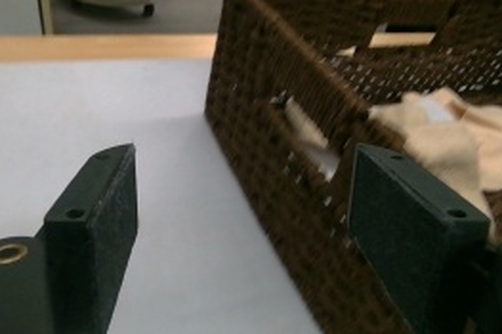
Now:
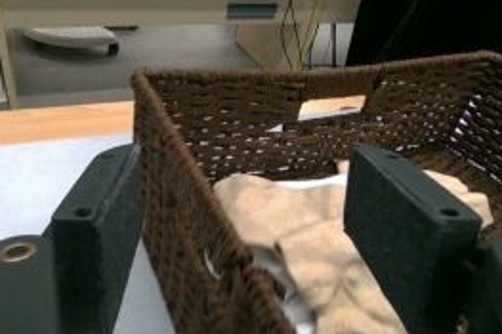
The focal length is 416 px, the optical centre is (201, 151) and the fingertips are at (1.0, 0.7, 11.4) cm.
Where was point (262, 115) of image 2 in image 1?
[337, 35]
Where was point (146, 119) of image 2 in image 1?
[239, 18]
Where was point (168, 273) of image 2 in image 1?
[255, 166]
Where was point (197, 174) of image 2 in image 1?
[306, 51]
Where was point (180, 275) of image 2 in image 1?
[272, 163]
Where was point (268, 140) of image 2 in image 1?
[340, 62]
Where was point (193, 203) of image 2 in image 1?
[302, 77]
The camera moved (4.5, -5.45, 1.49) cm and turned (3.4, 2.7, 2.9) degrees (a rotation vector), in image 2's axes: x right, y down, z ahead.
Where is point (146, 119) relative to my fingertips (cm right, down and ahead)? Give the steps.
Same point in image 1: (239, 18)
Lens distortion: small
Without the rotation = (239, 18) rotated by (-3.4, -2.7, -2.9) degrees = (213, 44)
Disparity in y = 44 - 119 = -75 px
Pixels from centre = 44 - 151 = -107 px
Depth = (focal length * move down - pixels from centre * move ahead) / disparity = (416 * (-5.45) - (-107) * 1.49) / (-75) = (-2267.2 - (-159.43)) / (-75) = -2107.77 / (-75) = 28.1 cm
Right of the camera = (x - centre x) * depth / focal length = (146 - 201) * 28.1 / 416 = -3.7 cm
Down from the camera = (y - centre y) * depth / focal length = (119 - 151) * 28.1 / 416 = -2.2 cm
Offset = (right, down, depth) - fingertips = (-3.7, -2.2, 28.1) - (1.0, 0.7, 11.4) = (-4.7, -2.9, 16.7) cm
Would closing now pinch that exact spot? no
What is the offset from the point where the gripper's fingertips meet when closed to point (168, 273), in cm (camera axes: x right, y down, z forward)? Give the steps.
Same point in image 1: (255, 166)
Lens distortion: small
Without the rotation = (255, 166) rotated by (-3.4, -2.7, -2.9) degrees = (237, 188)
Disparity in y = 188 - 273 = -85 px
Pixels from centre = 188 - 151 = 37 px
Depth = (focal length * move down - pixels from centre * move ahead) / disparity = (416 * (-5.45) - 37 * 1.49) / (-85) = (-2267.2 - 55.13) / (-85) = -2322.33 / (-85) = 27.3 cm
Right of the camera = (x - centre x) * depth / focal length = (168 - 201) * 27.3 / 416 = -2.2 cm
Down from the camera = (y - centre y) * depth / focal length = (273 - 151) * 27.3 / 416 = 8.0 cm
Offset = (right, down, depth) - fingertips = (-2.2, 8.0, 27.3) - (1.0, 0.7, 11.4) = (-3.2, 7.3, 15.9) cm
Would closing now pinch that exact spot? no
